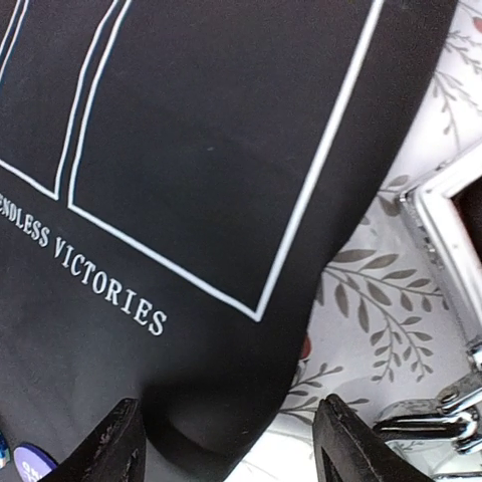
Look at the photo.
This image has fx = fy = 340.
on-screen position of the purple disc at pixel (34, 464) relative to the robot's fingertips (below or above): below
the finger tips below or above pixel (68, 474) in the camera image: above
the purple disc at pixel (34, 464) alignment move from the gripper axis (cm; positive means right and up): (-9.7, -7.0)
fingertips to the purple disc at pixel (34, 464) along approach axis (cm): 0.6
